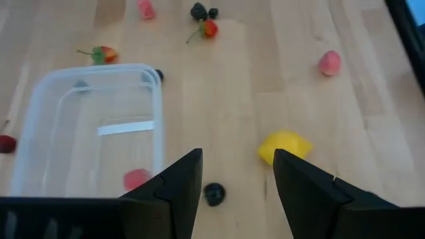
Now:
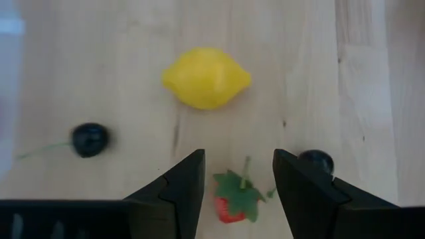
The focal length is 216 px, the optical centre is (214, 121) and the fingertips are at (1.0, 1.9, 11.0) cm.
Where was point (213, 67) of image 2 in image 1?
[290, 142]
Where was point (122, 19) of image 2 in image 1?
[221, 113]
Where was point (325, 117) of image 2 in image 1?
[365, 167]
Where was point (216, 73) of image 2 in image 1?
[292, 145]
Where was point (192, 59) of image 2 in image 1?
[277, 138]
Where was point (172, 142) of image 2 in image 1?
[263, 192]
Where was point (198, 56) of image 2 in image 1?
[279, 137]
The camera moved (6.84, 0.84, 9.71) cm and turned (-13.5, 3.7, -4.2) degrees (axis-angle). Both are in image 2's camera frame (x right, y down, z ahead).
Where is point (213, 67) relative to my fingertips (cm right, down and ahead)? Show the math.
Match in image 1: (290, 142)
Lens distortion: small
With the camera's turn undone = (290, 142) rotated by (13.5, -3.7, 4.2) degrees = (275, 96)
Shift in x = 275 - 213 = 62 px
Pixels from centre = 275 - 214 = 61 px
Depth = (focal length · move right - pixels from centre · move ahead) / shift = (216 · 6.84 - 61 · 9.71) / 62 = (1477.44 - 592.31) / 62 = 885.13 / 62 = 14.3 cm
Right of the camera = (x - centre x) · depth / focal length = (213 - 214) · 14.3 / 216 = -0.1 cm
Down from the camera = (y - centre y) · depth / focal length = (67 - 121) · 14.3 / 216 = -3.6 cm
From the fingertips = (right, down, depth) - fingertips = (-0.1, -3.6, 14.3) - (1.0, 1.9, 11.0) = (-1.1, -5.5, 3.3) cm
Would the fingertips close on that exact spot? no
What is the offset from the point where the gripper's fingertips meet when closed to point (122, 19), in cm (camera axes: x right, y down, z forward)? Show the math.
Match in image 1: (221, 113)
Lens distortion: small
With the camera's turn undone = (221, 113) rotated by (13.5, -3.7, 4.2) degrees = (210, 61)
Shift in x = 210 - 122 = 88 px
Pixels from centre = 210 - 214 = -4 px
Depth = (focal length · move right - pixels from centre · move ahead) / shift = (216 · 6.84 - (-4) · 9.71) / 88 = (1477.44 - (-38.84)) / 88 = 1516.28 / 88 = 17.2 cm
Right of the camera ≈ -7.5 cm
Down from the camera ≈ -8.3 cm
From the fingertips = (right, down, depth) - fingertips = (-7.5, -8.3, 17.2) - (1.0, 1.9, 11.0) = (-8.5, -10.2, 6.2) cm
Would the fingertips close on that exact spot? no
